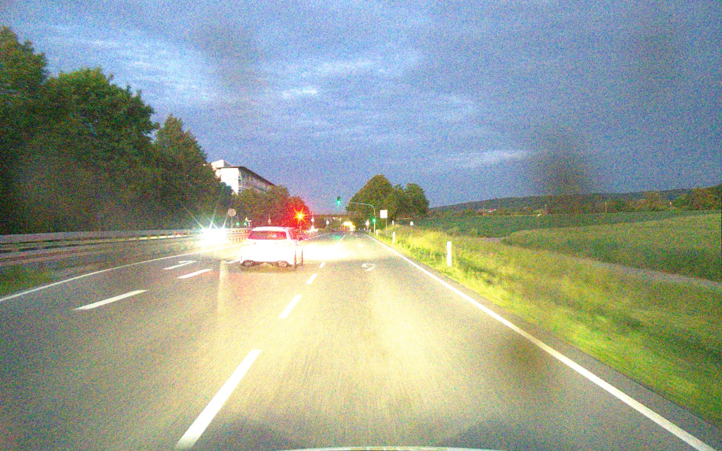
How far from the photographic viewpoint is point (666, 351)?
7.83 metres

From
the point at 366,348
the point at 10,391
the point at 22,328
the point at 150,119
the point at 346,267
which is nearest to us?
the point at 10,391

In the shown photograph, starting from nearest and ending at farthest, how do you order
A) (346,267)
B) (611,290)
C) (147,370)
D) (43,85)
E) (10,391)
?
(10,391) < (147,370) < (611,290) < (346,267) < (43,85)

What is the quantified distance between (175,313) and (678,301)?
995cm

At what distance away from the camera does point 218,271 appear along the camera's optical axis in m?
19.8

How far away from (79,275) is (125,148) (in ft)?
106

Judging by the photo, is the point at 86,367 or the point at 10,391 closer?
the point at 10,391

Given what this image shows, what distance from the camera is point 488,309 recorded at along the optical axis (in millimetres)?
11260

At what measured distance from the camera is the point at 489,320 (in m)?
9.93

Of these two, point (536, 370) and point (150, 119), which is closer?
point (536, 370)

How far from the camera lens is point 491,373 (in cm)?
640

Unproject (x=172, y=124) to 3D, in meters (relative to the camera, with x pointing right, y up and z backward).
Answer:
(-23.39, 11.22, -73.22)

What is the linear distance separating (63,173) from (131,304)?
1279 inches

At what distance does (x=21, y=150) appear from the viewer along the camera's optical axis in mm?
36891

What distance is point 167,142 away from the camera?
72.0 meters

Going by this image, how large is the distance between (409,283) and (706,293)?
697 cm

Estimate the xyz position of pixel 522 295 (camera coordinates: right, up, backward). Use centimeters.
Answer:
(344, -156, -1340)

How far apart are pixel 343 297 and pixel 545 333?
5.23 meters

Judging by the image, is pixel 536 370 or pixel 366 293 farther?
pixel 366 293

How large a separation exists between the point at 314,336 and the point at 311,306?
3089 millimetres

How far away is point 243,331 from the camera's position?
28.5 feet

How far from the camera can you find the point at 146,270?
65.5ft

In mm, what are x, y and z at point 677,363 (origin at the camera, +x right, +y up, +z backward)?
(3607, -1567, -7059)
